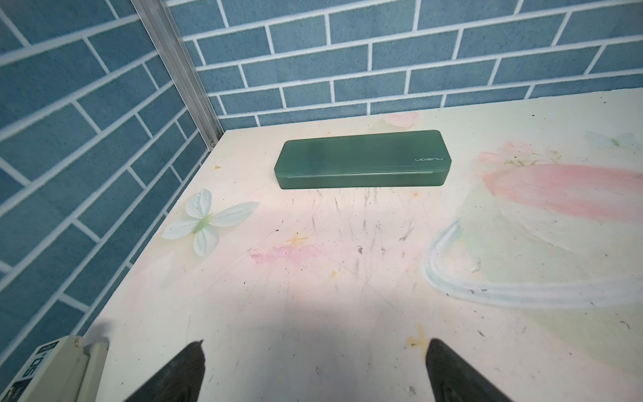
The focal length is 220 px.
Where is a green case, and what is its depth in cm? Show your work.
Location: (389, 159)
Edge pixels: (277, 161), (450, 157)
Size in the image = √((450 − 277)² + (161 − 157)²) = 173 px
Physical size ≈ 20.1 cm
Depth = focal length × physical size ÷ size in the image = 220 × 20.1 ÷ 173 = 25.6 cm
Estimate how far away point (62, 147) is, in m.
0.239
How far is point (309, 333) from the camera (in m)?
0.173
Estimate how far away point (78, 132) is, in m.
0.255
